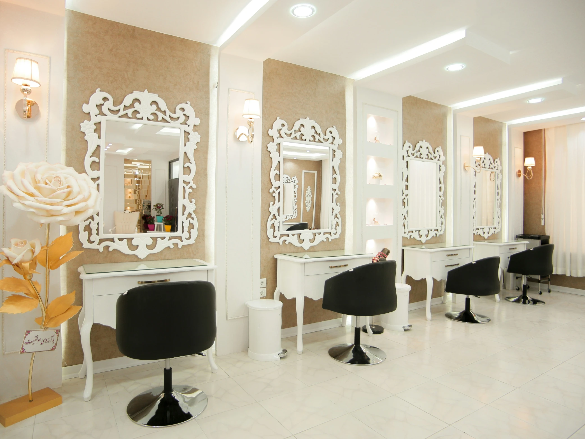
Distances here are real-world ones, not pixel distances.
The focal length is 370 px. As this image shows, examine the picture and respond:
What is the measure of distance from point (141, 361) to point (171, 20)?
2.67 m

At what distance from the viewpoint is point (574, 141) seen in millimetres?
5674

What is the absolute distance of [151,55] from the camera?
2.90m

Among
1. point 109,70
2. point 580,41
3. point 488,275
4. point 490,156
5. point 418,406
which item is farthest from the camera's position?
point 490,156

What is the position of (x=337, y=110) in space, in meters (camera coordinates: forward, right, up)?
(3.95, 0.47, 1.16)

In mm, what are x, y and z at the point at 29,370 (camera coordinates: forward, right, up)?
(2267, -1664, -954)

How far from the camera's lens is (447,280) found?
4.13 metres

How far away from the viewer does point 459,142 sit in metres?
5.09

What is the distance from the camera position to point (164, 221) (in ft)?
9.74

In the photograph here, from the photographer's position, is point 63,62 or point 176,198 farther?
point 176,198

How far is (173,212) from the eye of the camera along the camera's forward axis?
118 inches

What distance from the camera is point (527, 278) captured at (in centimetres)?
594

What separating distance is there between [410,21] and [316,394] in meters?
2.83

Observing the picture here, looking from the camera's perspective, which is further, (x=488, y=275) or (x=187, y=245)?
(x=488, y=275)

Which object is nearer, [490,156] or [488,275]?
[488,275]

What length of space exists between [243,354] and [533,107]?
15.9 ft

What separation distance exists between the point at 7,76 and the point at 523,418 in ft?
12.3

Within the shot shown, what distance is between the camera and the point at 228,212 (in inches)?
124

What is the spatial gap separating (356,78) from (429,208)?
75.9 inches

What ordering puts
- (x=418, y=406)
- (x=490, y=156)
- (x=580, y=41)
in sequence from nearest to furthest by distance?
(x=418, y=406)
(x=580, y=41)
(x=490, y=156)

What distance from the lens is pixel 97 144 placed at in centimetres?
269

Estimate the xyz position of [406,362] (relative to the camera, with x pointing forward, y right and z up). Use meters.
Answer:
(2.95, 0.90, -1.14)

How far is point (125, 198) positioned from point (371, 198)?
262 cm
